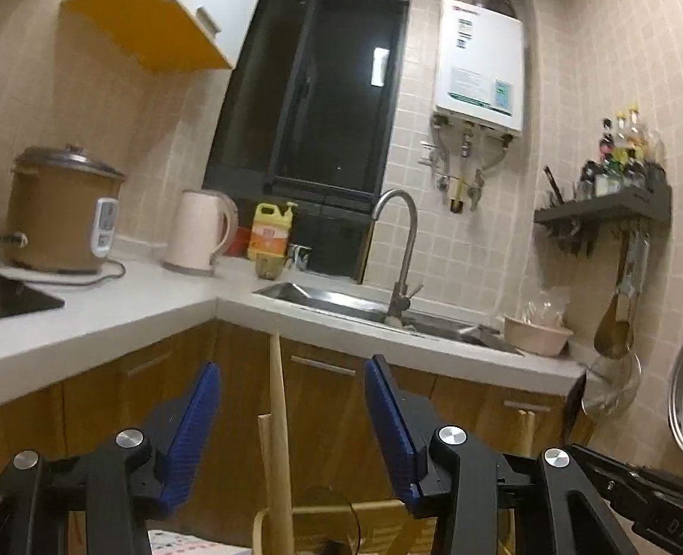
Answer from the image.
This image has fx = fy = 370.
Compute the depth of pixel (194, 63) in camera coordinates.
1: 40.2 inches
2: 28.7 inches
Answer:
1
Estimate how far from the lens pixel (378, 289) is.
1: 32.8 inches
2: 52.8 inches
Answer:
2
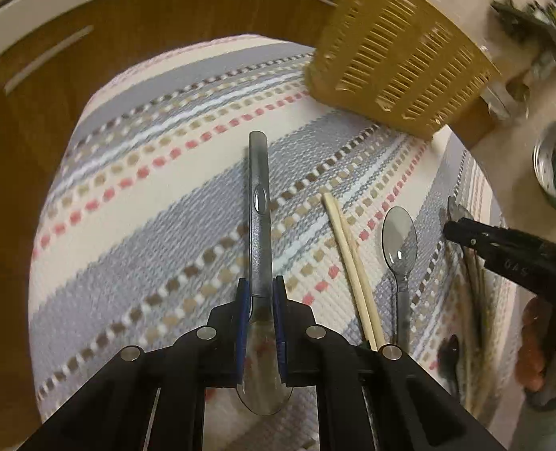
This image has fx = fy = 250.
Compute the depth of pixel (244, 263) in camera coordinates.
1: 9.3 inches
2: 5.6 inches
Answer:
2
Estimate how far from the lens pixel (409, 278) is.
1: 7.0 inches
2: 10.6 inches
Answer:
1
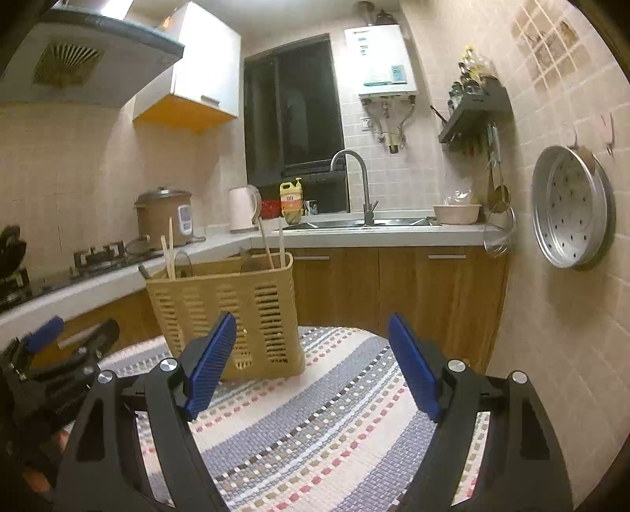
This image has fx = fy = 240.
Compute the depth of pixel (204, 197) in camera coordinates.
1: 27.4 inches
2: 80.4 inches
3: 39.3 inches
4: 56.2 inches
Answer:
4
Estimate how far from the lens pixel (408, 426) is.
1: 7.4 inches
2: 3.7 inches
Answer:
1
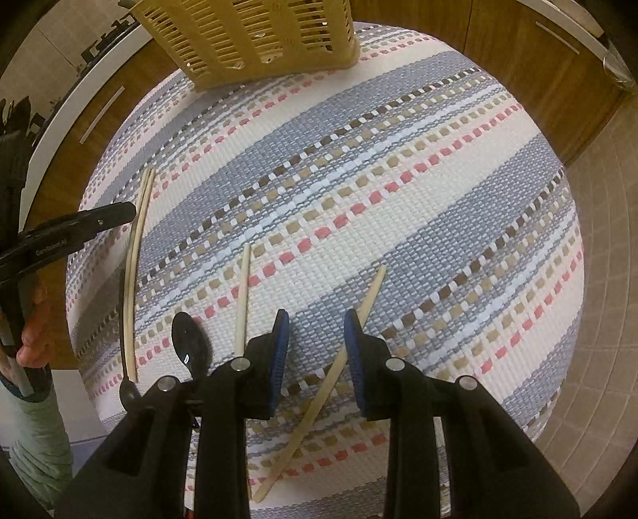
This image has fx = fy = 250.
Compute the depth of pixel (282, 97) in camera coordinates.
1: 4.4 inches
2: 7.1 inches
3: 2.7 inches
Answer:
2
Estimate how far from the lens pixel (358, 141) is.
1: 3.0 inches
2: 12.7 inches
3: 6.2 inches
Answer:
3
